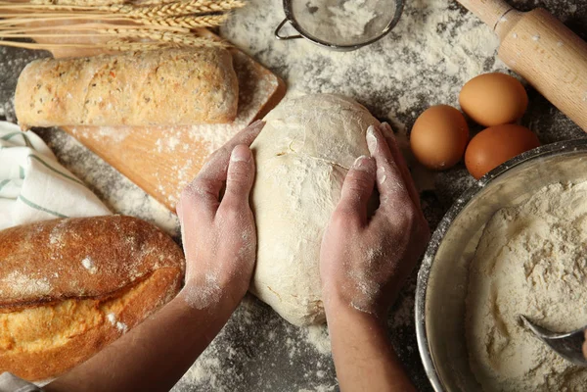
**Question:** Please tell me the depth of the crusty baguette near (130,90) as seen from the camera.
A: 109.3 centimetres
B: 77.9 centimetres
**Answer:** B

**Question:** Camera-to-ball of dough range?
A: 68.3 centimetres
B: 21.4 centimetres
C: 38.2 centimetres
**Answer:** A

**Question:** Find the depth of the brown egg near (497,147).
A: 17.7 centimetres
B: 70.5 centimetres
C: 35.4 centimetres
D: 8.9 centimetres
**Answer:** B

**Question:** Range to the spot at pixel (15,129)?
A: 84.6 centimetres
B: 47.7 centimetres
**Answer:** A

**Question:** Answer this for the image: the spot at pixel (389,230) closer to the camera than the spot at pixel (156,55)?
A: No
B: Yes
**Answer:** B

